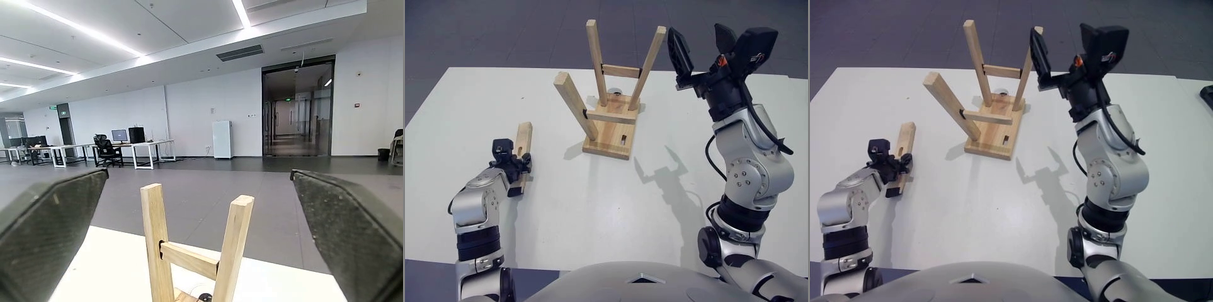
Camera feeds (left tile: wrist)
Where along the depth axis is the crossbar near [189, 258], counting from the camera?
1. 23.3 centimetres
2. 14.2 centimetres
1
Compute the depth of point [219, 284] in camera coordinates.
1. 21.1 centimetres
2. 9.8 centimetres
1
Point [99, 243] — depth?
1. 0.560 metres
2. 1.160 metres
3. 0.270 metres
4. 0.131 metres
1
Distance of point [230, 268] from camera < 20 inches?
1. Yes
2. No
1
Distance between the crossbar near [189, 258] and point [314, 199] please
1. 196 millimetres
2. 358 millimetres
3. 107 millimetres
1
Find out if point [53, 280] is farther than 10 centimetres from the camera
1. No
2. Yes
1
